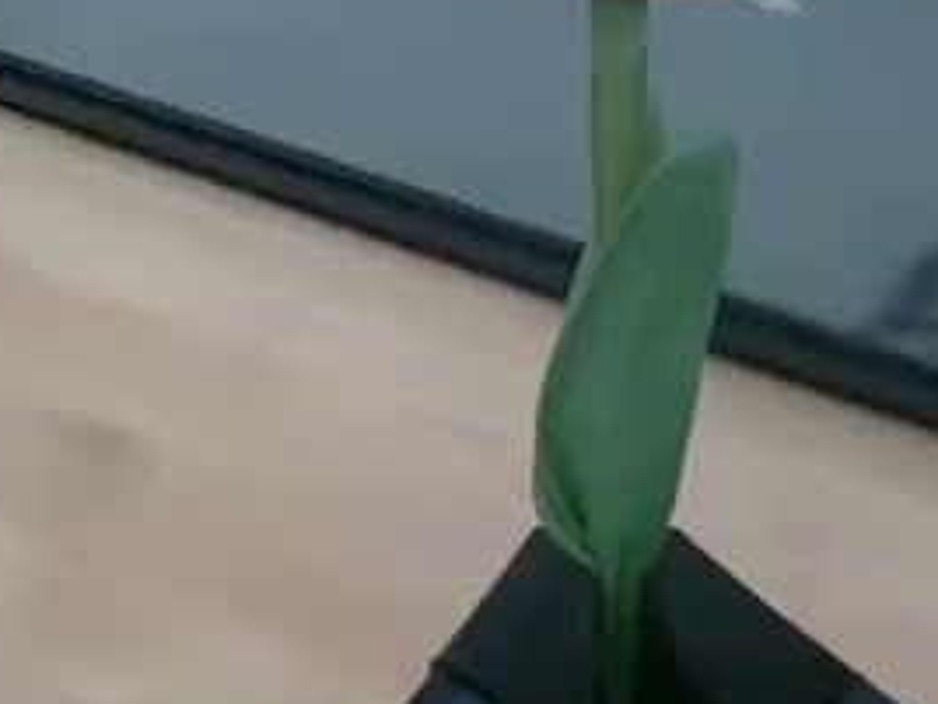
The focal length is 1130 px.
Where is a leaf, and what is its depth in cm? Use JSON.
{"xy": [621, 390], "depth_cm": 9.3}
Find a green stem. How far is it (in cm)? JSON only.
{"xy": [628, 138], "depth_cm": 9.7}
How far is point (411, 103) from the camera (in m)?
1.52
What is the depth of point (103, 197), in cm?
47.5
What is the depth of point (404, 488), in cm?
41.1
